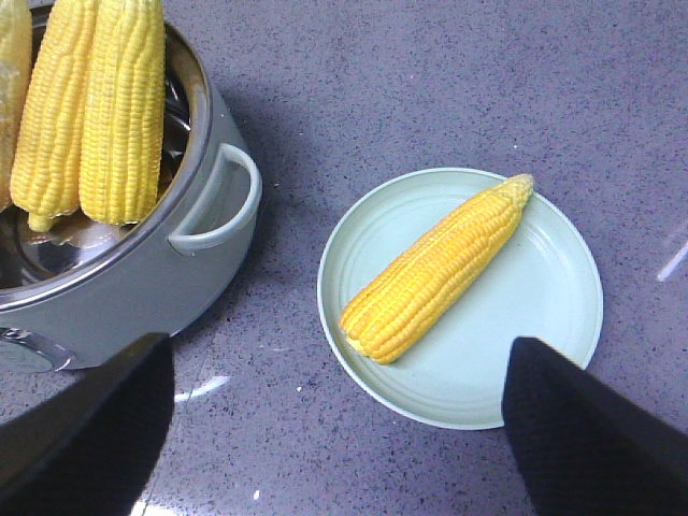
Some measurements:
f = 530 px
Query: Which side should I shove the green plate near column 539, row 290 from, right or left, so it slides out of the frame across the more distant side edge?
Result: Right
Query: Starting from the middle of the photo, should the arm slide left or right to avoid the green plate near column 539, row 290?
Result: Left
